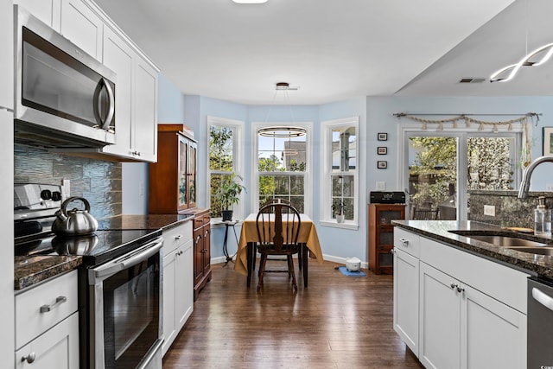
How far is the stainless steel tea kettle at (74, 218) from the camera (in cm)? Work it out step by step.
Opposite edges: (52, 223), (98, 223)
Real size ≈ 23.1 cm
Size in the image = 98 − 52 = 46 px
Focal length ≈ 330 px
Distance from the camera = focal length × real size ÷ size in the image = 330 × 23.1 ÷ 46 = 165.7 cm
